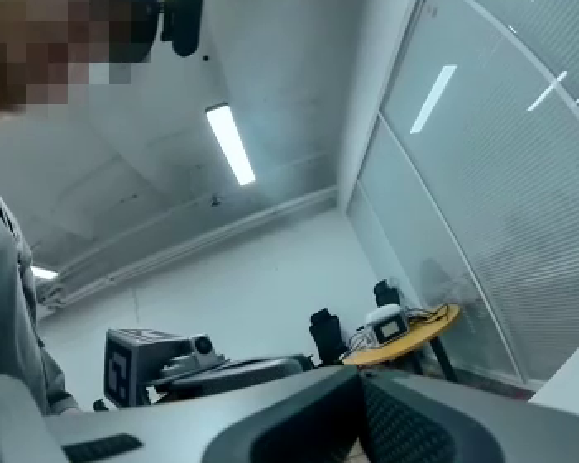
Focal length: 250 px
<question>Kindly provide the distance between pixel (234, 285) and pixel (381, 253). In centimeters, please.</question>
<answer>Approximately 228.2 cm.</answer>
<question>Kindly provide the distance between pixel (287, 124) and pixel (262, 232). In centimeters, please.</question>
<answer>Approximately 170.6 cm.</answer>
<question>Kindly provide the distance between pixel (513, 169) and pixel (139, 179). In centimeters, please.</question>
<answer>Approximately 398.1 cm.</answer>
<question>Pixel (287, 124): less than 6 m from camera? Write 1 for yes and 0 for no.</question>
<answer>1</answer>
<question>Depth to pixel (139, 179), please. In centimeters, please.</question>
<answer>335.0 cm, roughly.</answer>
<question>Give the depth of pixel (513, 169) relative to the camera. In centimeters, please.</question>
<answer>Around 82.6 cm.</answer>
